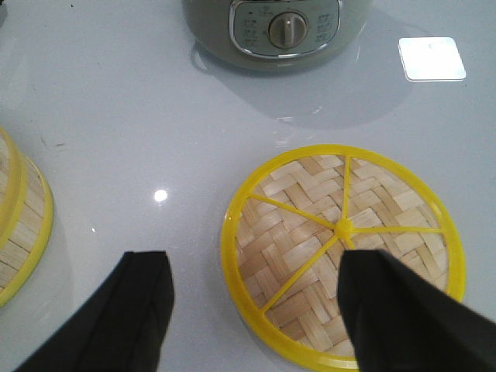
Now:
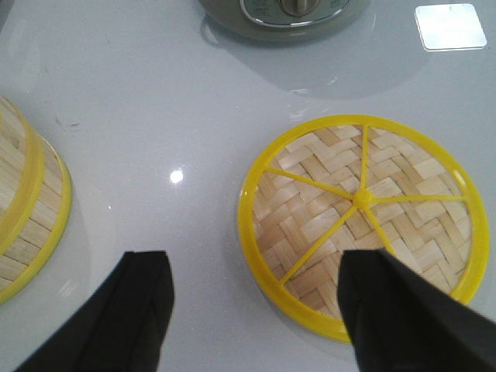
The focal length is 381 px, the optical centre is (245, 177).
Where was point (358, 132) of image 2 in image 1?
[340, 162]
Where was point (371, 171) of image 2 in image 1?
[352, 201]
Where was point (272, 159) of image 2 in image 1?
[256, 185]
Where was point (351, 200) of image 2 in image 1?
[332, 229]
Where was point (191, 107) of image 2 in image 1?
[178, 131]
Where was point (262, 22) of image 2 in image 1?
[250, 53]
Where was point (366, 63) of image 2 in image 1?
[349, 94]
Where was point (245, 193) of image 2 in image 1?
[229, 218]
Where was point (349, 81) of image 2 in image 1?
[333, 112]
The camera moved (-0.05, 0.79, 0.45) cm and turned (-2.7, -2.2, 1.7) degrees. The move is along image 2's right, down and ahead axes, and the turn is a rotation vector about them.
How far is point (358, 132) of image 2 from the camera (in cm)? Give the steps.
Same point in image 1: (340, 162)
Lens distortion: small
Corrected for the turn = (340, 162) rotated by (2.7, 2.2, -1.7) degrees = (355, 141)
Shift in y = 141 - 132 = 9 px, too small to triangulate
Estimated depth ≈ 38.2 cm
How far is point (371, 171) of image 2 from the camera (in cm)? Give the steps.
Same point in image 1: (352, 201)
Lens distortion: small
Corrected for the turn = (352, 201) rotated by (2.7, 2.2, -1.7) degrees = (368, 180)
Shift in y = 180 - 171 = 9 px, too small to triangulate
Estimated depth ≈ 34.9 cm
